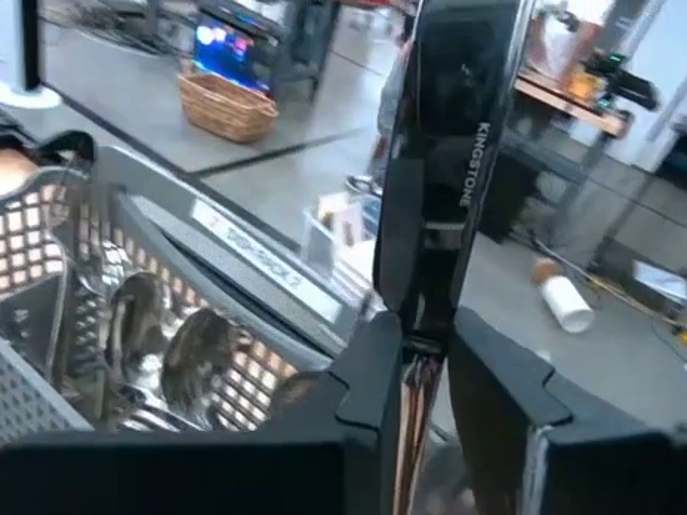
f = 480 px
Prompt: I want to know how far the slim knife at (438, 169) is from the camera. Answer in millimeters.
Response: 93 millimeters.

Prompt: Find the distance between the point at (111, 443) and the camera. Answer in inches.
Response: 1.4 inches.

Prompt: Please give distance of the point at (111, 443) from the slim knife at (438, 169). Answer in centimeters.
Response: 7.4 centimeters.

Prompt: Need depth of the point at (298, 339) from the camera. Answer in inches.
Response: 10.2 inches.

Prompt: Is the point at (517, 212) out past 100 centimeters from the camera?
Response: Yes.

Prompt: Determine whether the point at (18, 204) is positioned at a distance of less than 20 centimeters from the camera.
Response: No.

